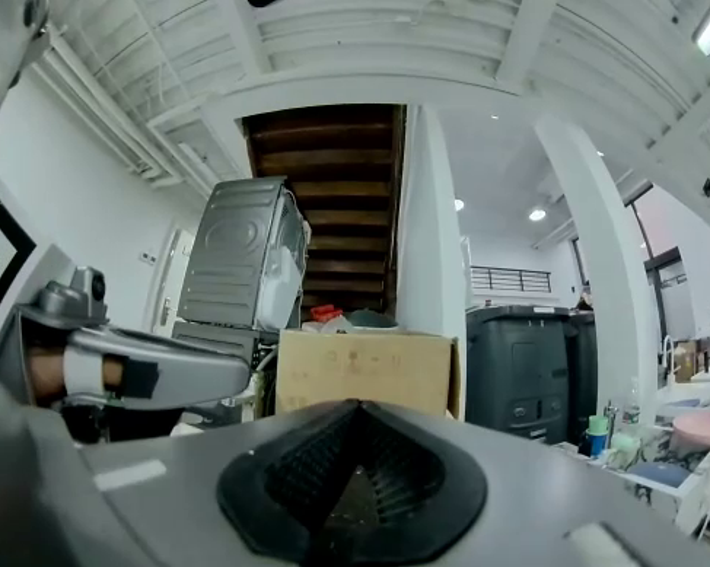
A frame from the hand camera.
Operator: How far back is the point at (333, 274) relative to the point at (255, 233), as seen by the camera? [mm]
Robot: I'd say 1480 millimetres.
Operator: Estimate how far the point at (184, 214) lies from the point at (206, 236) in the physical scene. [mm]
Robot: Estimated: 2027 millimetres.
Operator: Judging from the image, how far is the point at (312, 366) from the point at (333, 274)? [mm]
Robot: Just about 1961 millimetres.
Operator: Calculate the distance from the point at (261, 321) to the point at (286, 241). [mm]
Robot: Around 479 millimetres.
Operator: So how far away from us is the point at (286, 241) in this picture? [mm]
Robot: 1199 millimetres from the camera.
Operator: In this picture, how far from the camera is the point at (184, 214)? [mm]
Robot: The depth is 2399 millimetres.
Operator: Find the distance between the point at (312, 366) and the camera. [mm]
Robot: Roughly 590 millimetres from the viewpoint.
